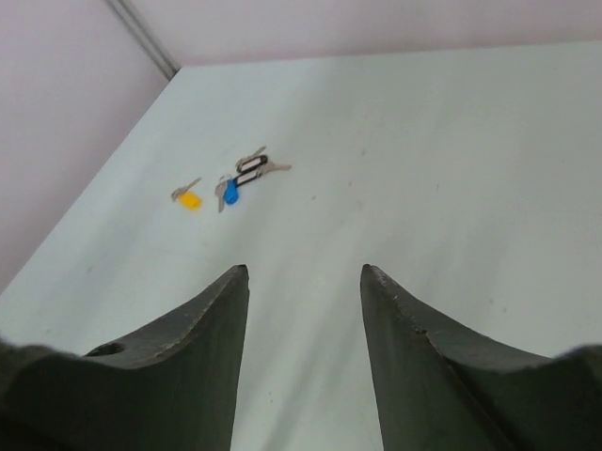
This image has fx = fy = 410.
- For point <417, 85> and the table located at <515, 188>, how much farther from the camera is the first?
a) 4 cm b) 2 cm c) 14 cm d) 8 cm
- c)
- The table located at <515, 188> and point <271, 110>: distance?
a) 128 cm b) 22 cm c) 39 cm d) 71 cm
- c)
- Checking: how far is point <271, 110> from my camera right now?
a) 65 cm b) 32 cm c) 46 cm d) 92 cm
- a)
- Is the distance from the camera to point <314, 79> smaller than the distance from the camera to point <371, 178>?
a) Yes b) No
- b)
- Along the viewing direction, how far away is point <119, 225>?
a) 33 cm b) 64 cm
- b)
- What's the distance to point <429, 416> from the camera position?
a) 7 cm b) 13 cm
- a)
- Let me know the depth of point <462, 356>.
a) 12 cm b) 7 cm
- b)
